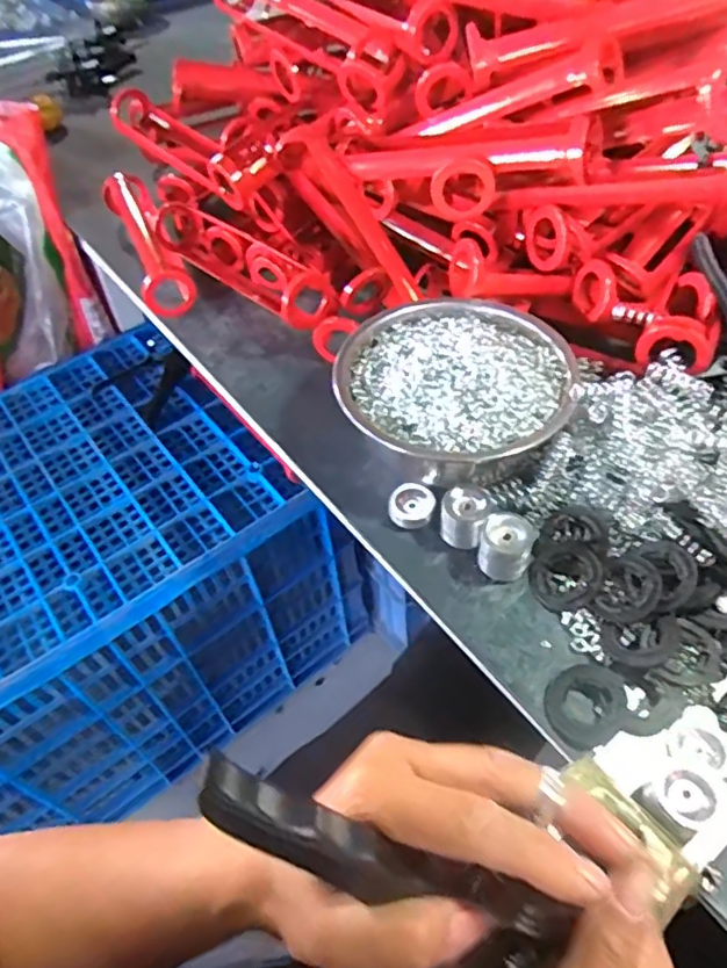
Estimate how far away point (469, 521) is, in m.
0.469
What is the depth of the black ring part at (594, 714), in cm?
41.7
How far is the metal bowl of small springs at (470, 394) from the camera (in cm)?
54.4
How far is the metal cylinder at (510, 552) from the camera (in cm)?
46.8
